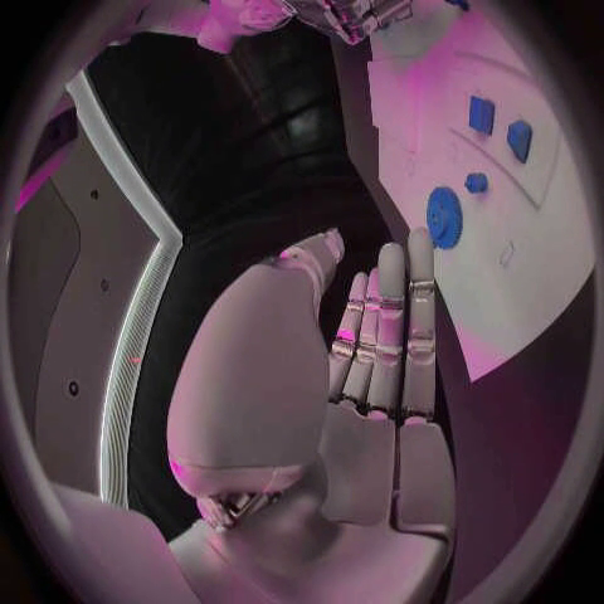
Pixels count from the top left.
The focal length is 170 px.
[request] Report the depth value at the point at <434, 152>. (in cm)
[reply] 14.5
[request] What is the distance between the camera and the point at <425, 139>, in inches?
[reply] 5.9
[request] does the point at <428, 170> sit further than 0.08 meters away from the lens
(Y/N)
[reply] Y
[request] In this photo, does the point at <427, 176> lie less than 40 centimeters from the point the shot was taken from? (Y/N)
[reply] Y
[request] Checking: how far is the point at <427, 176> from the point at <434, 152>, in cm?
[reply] 3.9
